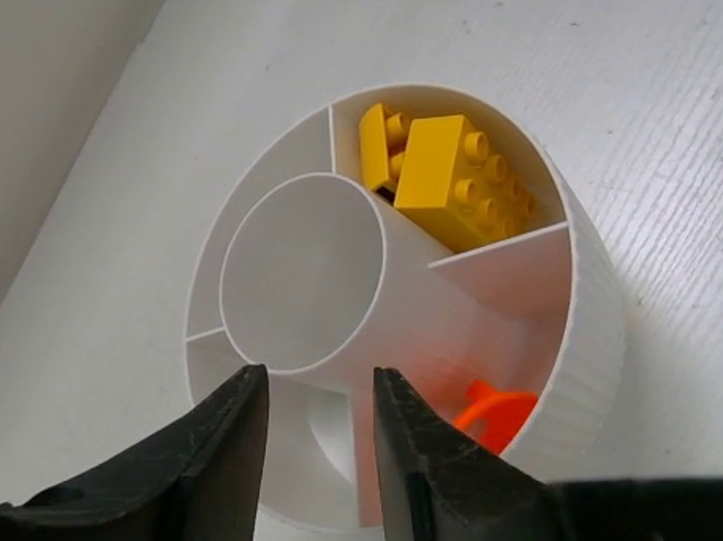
<question>At what distance from the camera does the spot at column 189, row 484 appear in millimeters? Use a full sentence.</question>
<answer>The spot at column 189, row 484 is at a depth of 78 mm.</answer>
<question>how far is the spot at column 370, row 427 from the spot at column 244, row 469 in real life
Answer in millimeters. Use a full sentence.</question>
<answer>The 3D distance between the spot at column 244, row 469 and the spot at column 370, row 427 comes to 74 mm.</answer>
<question>Nearer to camera: the spot at column 690, row 136, or the spot at column 391, row 488? Use a full sentence.</question>
<answer>Of the spot at column 690, row 136 and the spot at column 391, row 488, the camera is closer to the spot at column 391, row 488.</answer>
<question>how far away is the spot at column 321, row 143 from the spot at column 189, row 484
Answer in millimeters. Use a full sentence.</question>
<answer>Measured in 3D, the distance from the spot at column 189, row 484 to the spot at column 321, row 143 is 182 mm.</answer>
